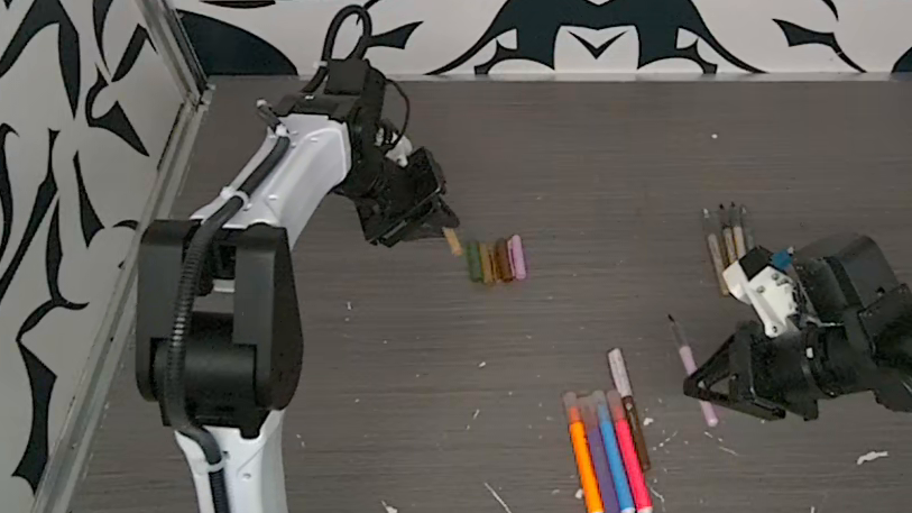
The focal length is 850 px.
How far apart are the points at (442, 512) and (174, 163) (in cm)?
65.7
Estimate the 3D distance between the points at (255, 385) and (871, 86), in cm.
100.8
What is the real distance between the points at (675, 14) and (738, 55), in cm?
13.9
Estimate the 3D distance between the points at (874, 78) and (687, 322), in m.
0.534
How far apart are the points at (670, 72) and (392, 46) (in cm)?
41.0
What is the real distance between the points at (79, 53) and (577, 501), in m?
0.763
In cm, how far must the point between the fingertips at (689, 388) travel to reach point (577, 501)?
18.2
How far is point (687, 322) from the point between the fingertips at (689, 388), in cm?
20.0
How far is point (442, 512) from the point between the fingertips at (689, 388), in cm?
28.4
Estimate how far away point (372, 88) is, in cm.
85.4
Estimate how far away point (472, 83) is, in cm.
127.5
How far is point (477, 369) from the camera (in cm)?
95.2
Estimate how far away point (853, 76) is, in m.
1.270
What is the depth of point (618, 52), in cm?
124.0
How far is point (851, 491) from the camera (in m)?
0.863
